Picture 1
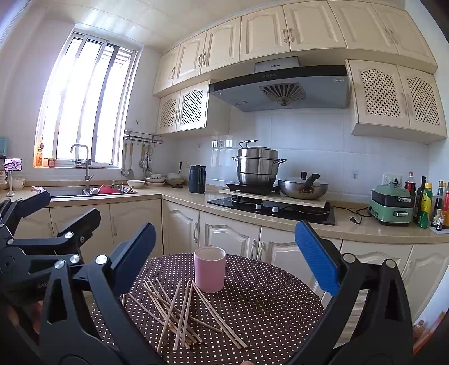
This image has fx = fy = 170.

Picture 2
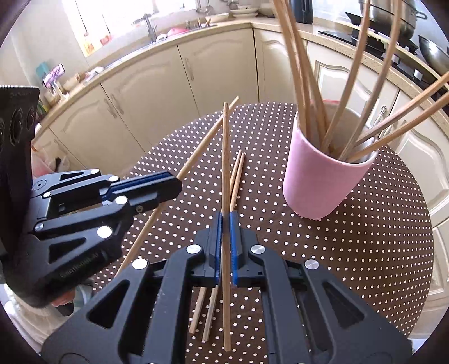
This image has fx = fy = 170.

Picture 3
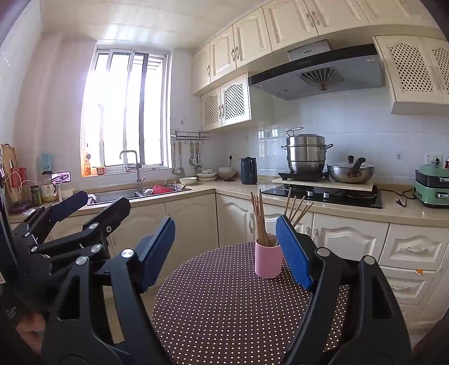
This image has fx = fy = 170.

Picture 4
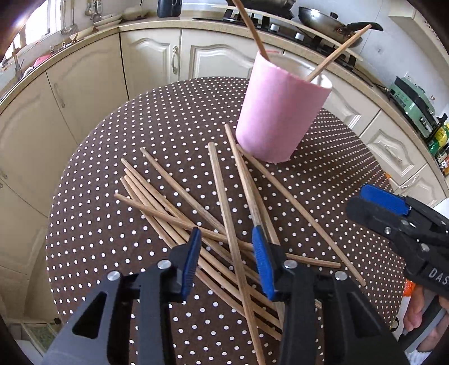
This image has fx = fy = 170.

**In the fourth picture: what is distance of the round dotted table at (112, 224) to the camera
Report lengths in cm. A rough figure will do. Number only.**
12

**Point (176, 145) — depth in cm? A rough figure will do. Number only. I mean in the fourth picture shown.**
18

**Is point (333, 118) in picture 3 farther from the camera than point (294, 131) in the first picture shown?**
no

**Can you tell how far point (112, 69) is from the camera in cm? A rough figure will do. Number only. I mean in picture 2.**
57

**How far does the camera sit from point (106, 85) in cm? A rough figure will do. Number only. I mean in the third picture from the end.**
60

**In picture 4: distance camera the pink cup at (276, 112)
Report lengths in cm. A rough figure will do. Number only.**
15

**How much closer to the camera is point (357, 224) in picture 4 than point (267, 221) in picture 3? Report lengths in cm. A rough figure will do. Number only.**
84

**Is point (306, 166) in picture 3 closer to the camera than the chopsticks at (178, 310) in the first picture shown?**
no

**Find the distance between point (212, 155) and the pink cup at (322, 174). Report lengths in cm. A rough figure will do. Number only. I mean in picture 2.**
17

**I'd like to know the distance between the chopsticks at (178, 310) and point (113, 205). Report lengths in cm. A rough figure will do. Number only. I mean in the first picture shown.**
95

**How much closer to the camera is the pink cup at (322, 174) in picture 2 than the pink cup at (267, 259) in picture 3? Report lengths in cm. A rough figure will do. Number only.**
28

